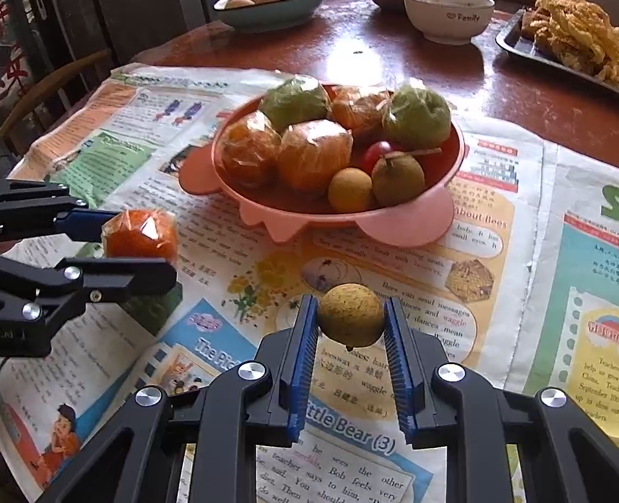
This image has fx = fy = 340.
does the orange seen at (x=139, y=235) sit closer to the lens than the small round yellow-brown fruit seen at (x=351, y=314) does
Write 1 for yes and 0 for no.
0
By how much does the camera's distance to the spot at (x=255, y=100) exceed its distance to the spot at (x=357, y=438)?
Roughly 11.2 cm.
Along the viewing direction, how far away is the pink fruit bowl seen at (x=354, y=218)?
Roughly 15.2 cm.
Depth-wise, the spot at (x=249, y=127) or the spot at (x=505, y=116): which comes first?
The spot at (x=249, y=127).
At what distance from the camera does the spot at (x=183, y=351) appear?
Roughly 15.4 cm.
